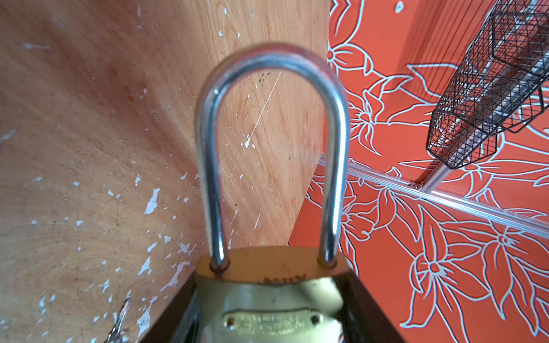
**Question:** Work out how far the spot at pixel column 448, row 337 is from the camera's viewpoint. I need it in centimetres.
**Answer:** 66.1 cm

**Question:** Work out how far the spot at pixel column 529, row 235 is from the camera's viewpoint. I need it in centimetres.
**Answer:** 74.3 cm

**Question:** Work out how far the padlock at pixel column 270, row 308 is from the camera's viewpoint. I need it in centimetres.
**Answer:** 7.9 cm

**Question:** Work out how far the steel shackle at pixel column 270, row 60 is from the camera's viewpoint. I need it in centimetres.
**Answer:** 5.5 cm

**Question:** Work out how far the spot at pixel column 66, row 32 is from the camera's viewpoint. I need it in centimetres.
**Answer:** 9.4 cm

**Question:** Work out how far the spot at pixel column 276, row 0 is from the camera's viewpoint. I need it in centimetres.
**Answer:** 24.7 cm

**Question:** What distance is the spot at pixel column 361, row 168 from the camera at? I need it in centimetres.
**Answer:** 90.5 cm

